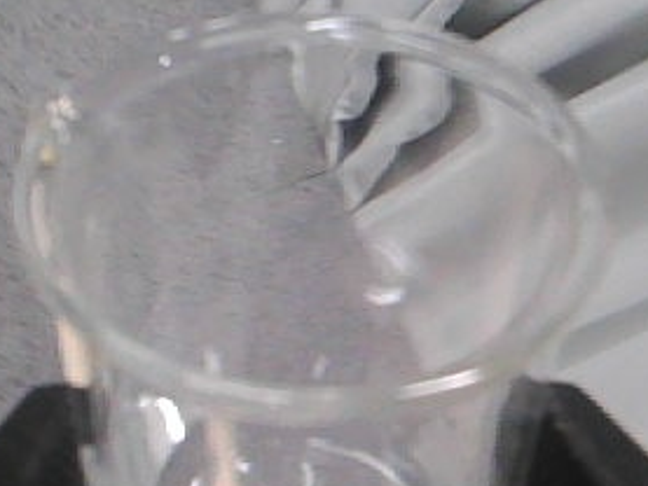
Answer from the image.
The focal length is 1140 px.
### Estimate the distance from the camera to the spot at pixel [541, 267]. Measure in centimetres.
14

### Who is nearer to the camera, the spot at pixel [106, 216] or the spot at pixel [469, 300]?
spot at pixel [106, 216]

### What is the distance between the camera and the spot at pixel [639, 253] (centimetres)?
60

